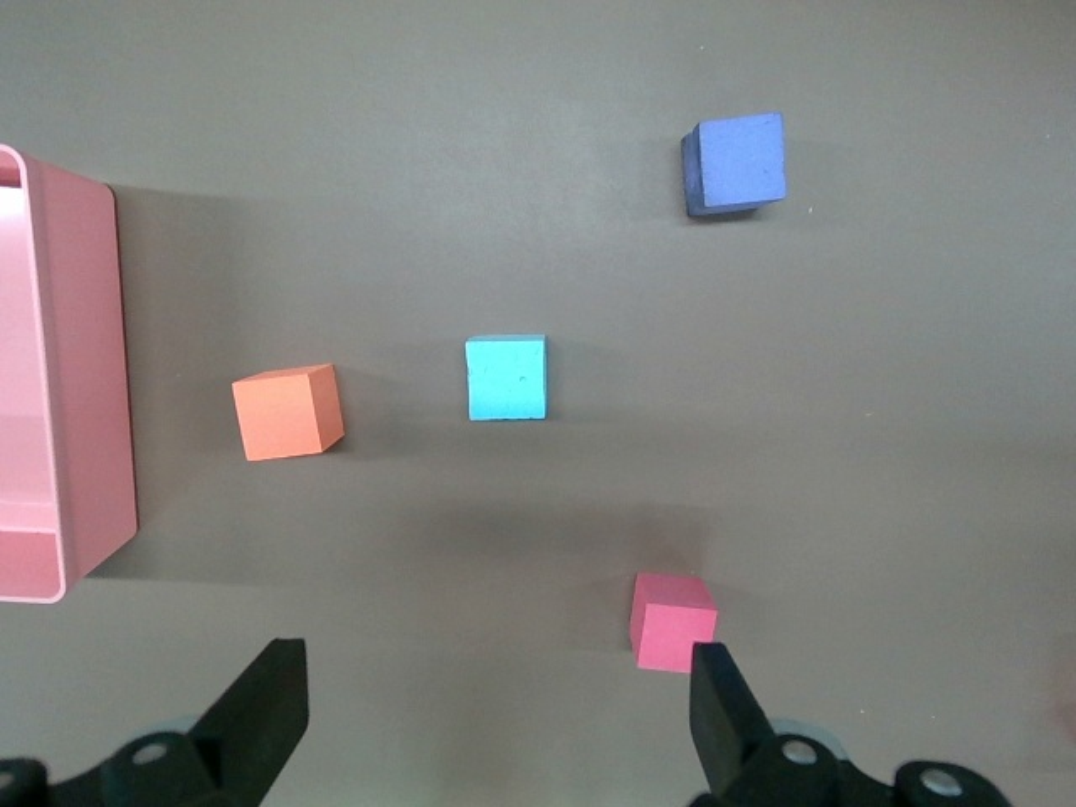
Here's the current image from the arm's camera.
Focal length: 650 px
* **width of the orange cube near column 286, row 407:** 3 inches
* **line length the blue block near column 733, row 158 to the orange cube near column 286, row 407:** 15 inches
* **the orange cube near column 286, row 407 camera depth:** 19 inches
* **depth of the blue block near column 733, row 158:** 18 inches
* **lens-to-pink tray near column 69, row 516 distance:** 19 inches
